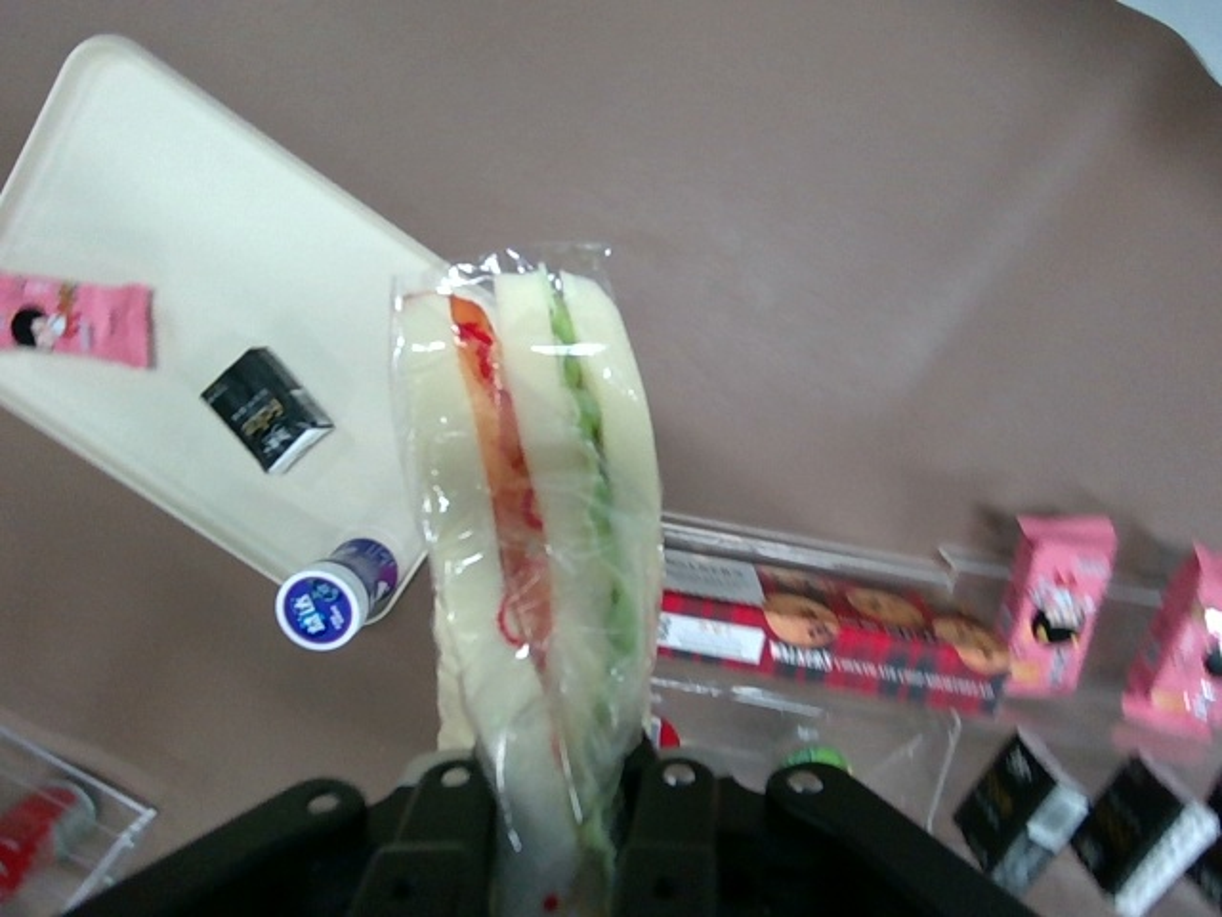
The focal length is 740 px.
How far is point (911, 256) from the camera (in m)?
0.49
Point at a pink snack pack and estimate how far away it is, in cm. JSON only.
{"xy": [73, 319], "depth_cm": 48.7}
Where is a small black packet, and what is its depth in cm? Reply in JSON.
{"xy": [268, 407], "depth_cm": 49.9}
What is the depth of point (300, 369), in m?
0.52
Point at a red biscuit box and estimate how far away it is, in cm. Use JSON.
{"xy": [829, 629], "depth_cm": 42.4}
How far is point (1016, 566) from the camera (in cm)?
47.7
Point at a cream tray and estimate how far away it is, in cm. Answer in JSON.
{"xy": [231, 247], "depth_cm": 50.9}
